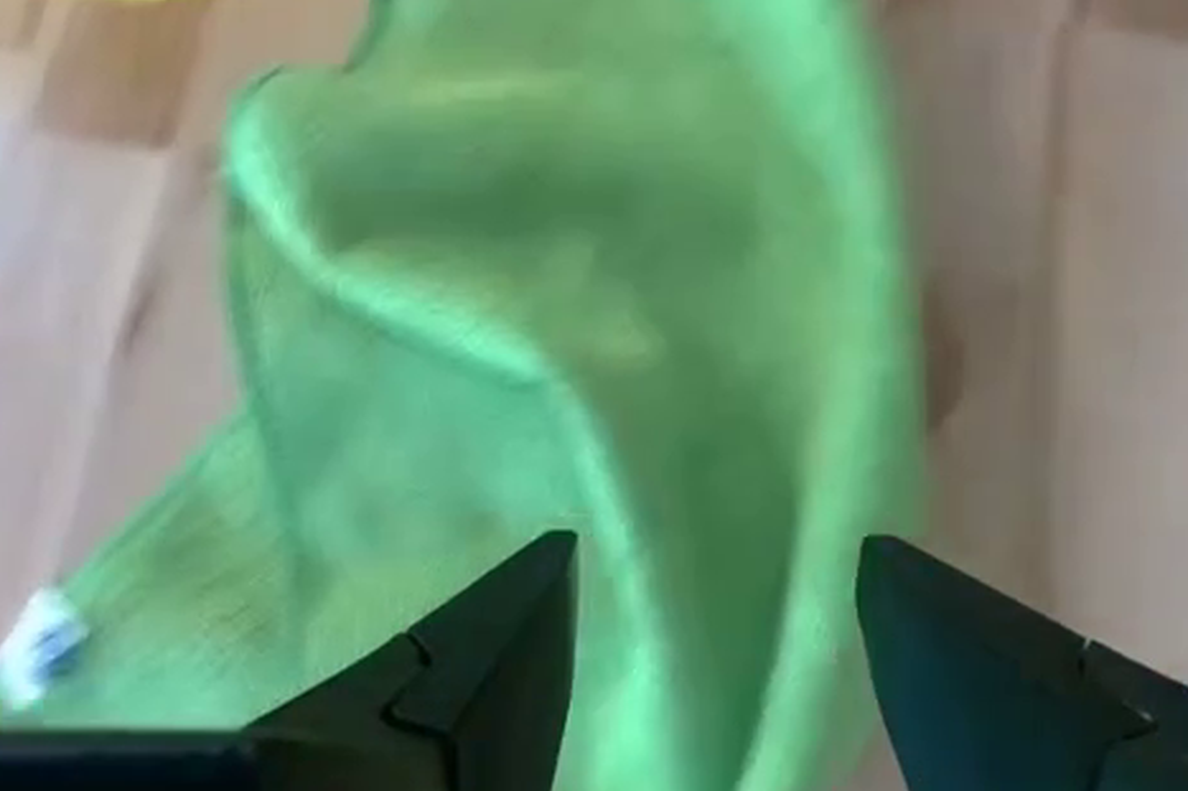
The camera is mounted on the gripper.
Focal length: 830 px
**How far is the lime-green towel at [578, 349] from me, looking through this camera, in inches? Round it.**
about 7 inches

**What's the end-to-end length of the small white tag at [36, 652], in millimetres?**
about 27 millimetres

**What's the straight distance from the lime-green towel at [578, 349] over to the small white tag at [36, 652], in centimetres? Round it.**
about 14 centimetres

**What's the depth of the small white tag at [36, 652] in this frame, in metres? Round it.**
about 0.19 metres

